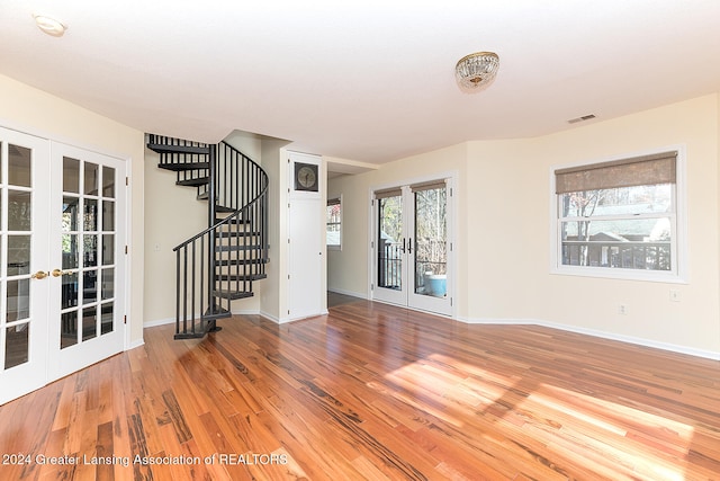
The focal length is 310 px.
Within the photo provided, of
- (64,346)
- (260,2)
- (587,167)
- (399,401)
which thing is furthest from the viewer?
(587,167)

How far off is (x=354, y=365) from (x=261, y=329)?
5.76 feet

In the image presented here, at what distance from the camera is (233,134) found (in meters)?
4.88

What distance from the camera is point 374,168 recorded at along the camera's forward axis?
5871mm

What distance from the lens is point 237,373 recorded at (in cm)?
282

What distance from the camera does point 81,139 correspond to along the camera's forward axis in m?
2.93

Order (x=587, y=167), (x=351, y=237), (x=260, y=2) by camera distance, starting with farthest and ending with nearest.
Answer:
(x=351, y=237) > (x=587, y=167) > (x=260, y=2)

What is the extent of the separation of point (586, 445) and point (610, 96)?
9.82ft

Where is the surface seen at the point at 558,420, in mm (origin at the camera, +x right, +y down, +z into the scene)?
(1327, 1203, 2090)

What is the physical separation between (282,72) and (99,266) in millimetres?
2653

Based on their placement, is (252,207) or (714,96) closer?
(714,96)

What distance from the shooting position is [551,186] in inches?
164

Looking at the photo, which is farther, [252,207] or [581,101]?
[252,207]

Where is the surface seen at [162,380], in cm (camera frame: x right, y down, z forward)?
(-170, 120, 270)

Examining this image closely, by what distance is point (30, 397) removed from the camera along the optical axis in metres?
2.43

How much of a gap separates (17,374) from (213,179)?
2551mm

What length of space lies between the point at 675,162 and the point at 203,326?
560 centimetres

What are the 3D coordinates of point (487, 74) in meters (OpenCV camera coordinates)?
(0.92, -1.19, 2.24)

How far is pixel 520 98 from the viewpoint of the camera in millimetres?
2980

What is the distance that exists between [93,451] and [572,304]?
4.82 m

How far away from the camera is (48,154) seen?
2.68 m

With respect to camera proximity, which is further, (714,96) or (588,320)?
(588,320)

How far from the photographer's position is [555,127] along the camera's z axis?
12.7 ft
